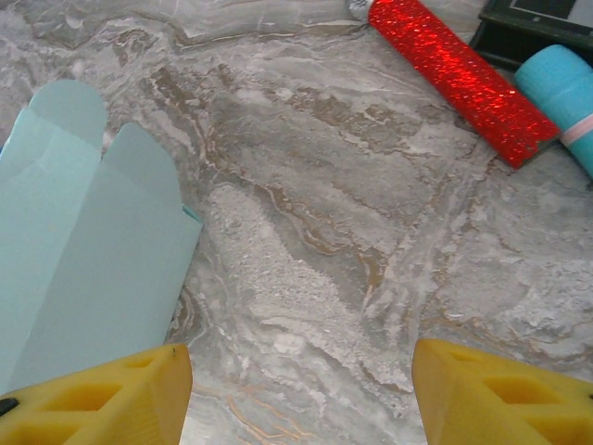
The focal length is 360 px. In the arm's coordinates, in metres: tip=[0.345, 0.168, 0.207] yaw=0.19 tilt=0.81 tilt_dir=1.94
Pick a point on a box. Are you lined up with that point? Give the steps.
Box: at (84, 260)
Where the gripper would land if lowered straight down: (350, 355)
Offset right in the picture ≈ -0.136 m
Offset up in the picture ≈ 0.053 m
Picture right, in the arm's axes = (cos(yaw), sin(yaw)) = (cos(0.19), sin(0.19)) = (0.982, 0.189)
Picture up, in the arm's axes = (-sin(yaw), cos(yaw)) = (-0.189, 0.982)
Move = offset right · picture right + offset up · picture up = -0.136 · (0.982, 0.189) + 0.053 · (-0.189, 0.982) = (-0.144, 0.026) m
Target = tip + move = (0.345, 0.168) + (-0.144, 0.026) = (0.201, 0.194) m
Distance to move = √((-0.144)² + 0.026²) = 0.146 m
Lined up (within 0.02 m)? 0.146 ≥ 0.02, so no
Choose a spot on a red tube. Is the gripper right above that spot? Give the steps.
Red tube: at (459, 75)
Where the gripper would land if lowered straight down: (350, 355)
Offset right in the picture ≈ 0.101 m
Offset up in the picture ≈ 0.202 m
Picture right, in the arm's axes = (cos(yaw), sin(yaw)) = (cos(0.19), sin(0.19)) = (0.982, 0.189)
Picture up, in the arm's axes = (-sin(yaw), cos(yaw)) = (-0.189, 0.982)
Move = offset right · picture right + offset up · picture up = 0.101 · (0.982, 0.189) + 0.202 · (-0.189, 0.982) = (0.061, 0.217) m
Target = tip + move = (0.345, 0.168) + (0.061, 0.217) = (0.406, 0.385) m
Distance to move = √(0.061² + 0.217²) = 0.225 m
Lined up (within 0.02 m)? 0.225 ≥ 0.02, so no
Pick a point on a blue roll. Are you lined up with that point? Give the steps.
Blue roll: at (564, 91)
Where the gripper would land if lowered straight down: (350, 355)
Offset right in the picture ≈ 0.166 m
Offset up in the picture ≈ 0.172 m
Picture right, in the arm's axes = (cos(yaw), sin(yaw)) = (cos(0.19), sin(0.19)) = (0.982, 0.189)
Picture up, in the arm's axes = (-sin(yaw), cos(yaw)) = (-0.189, 0.982)
Move = offset right · picture right + offset up · picture up = 0.166 · (0.982, 0.189) + 0.172 · (-0.189, 0.982) = (0.131, 0.200) m
Target = tip + move = (0.345, 0.168) + (0.131, 0.200) = (0.476, 0.368) m
Distance to move = √(0.131² + 0.200²) = 0.239 m
Lined up (within 0.02 m)? 0.239 ≥ 0.02, so no
